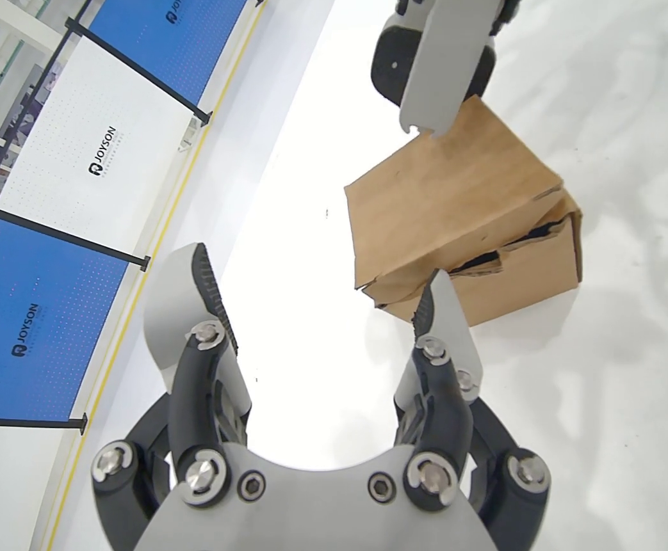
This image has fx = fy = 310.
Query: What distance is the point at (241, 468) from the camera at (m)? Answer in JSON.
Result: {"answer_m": 0.061}
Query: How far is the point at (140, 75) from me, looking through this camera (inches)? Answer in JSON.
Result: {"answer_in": 90.7}
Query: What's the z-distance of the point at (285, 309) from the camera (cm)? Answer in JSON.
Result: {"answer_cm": 30.1}
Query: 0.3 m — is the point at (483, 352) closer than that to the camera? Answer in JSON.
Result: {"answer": true}
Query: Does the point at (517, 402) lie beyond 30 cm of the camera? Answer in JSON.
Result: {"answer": false}
